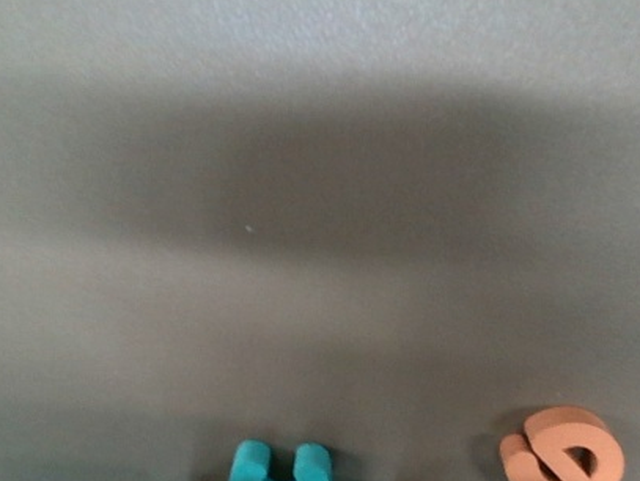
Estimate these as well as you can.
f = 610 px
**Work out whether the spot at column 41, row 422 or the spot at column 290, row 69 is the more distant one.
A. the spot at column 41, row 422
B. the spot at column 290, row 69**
A

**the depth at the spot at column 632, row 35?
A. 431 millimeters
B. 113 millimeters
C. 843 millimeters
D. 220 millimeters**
B

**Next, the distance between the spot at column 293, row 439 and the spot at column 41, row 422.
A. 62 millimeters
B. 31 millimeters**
A

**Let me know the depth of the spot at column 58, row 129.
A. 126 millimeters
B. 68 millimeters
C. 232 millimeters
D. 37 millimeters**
A

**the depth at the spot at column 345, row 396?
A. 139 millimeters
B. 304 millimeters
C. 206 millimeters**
A

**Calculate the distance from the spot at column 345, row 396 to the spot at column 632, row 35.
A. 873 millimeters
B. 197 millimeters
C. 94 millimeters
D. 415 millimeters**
C

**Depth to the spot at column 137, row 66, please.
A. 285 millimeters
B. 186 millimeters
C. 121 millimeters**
C

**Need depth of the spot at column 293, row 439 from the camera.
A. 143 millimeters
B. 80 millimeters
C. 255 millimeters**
A

